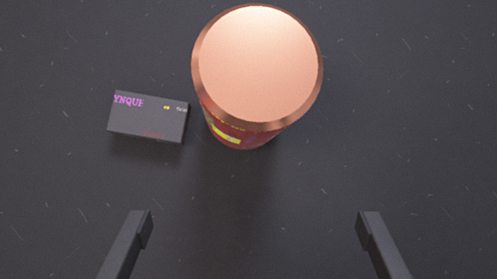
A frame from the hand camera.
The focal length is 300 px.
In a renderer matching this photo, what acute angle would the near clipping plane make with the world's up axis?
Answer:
82 deg
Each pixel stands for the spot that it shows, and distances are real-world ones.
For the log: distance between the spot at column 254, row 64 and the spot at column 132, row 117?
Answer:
14 cm
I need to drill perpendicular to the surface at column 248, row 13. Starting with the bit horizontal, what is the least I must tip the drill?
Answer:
90 deg
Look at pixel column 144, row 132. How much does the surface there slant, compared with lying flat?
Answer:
1 deg
